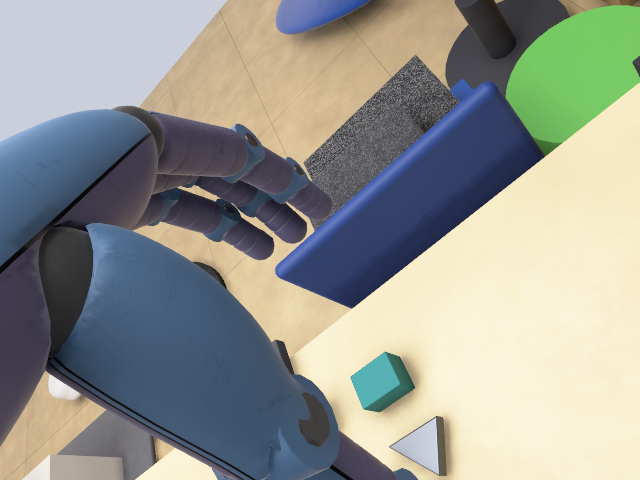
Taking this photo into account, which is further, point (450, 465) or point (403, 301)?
point (403, 301)

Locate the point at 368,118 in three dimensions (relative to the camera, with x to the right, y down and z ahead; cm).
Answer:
(11.1, -27.7, 114.8)

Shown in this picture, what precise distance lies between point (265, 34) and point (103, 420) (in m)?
2.299

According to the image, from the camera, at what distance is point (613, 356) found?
0.591m

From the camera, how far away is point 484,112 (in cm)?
70.1

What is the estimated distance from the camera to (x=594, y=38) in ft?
3.869

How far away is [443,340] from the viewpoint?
0.734 m

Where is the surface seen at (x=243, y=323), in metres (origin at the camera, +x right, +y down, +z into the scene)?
(-0.015, 0.016, 0.096)

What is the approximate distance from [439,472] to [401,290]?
272 mm

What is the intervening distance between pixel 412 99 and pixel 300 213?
1.173 m

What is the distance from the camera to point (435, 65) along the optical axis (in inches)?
78.63

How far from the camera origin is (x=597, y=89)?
1131 millimetres

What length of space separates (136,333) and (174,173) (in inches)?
3.04

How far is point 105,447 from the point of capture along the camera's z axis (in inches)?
97.82

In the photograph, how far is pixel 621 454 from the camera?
1.818 feet

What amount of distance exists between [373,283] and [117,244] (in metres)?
0.850

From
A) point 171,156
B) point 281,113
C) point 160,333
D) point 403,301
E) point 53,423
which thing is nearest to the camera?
point 160,333

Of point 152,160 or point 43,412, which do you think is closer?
point 152,160

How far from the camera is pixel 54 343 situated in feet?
0.265

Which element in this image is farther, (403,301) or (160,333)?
(403,301)

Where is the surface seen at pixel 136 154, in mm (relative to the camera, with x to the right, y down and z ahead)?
(-40, -19, 111)

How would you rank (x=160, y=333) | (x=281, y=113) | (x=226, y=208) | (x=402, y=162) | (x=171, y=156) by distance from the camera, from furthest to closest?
(x=281, y=113) > (x=402, y=162) > (x=226, y=208) > (x=171, y=156) > (x=160, y=333)

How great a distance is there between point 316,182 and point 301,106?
1511 mm
